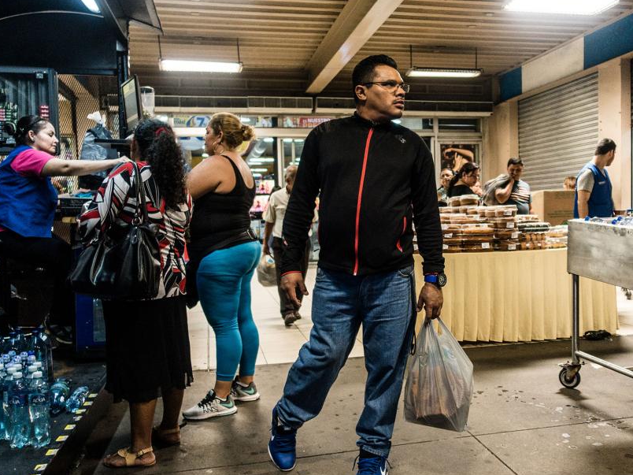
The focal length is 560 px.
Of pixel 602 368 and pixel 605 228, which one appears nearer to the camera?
pixel 605 228

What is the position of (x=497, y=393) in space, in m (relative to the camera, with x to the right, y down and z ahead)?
(1.10, 0.95, 3.38)

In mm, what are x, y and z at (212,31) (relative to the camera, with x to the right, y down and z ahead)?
(-1669, -3324, 9192)

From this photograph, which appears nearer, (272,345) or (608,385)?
(608,385)

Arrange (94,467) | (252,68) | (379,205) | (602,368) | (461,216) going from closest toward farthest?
(379,205) < (94,467) < (602,368) < (461,216) < (252,68)

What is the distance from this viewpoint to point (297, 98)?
11771 millimetres

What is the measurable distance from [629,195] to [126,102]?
25.3 feet

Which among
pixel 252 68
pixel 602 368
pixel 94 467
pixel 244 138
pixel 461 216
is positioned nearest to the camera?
pixel 94 467

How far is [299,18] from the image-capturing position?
858 cm

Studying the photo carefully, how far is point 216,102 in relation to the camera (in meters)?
11.5

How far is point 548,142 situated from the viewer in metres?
10.8

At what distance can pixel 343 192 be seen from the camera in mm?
2230

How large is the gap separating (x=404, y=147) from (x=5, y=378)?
1.96 metres

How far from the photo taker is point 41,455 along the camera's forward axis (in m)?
2.28

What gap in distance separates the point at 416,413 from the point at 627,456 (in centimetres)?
104

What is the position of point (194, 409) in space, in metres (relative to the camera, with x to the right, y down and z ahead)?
(-0.66, 0.93, 3.11)

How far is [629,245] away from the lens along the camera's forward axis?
117 inches

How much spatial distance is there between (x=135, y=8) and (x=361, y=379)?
368 centimetres

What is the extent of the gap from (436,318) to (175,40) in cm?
855

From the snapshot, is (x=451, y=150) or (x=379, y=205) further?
(x=451, y=150)

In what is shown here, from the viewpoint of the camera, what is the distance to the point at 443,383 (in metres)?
2.33

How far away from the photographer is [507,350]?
171 inches

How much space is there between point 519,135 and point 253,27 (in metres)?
6.21
